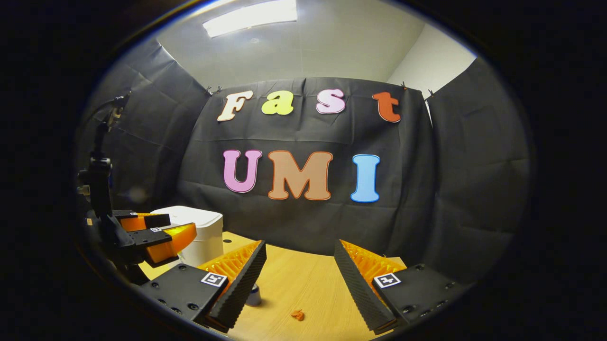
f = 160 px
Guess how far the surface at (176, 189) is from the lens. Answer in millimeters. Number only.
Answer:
1077
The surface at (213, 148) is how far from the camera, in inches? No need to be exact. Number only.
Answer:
40
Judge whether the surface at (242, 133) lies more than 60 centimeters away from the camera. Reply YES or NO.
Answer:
YES
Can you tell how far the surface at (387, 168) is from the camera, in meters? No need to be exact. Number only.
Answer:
0.76
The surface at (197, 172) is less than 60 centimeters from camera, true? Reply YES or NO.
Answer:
NO
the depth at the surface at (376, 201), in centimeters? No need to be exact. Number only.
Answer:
77
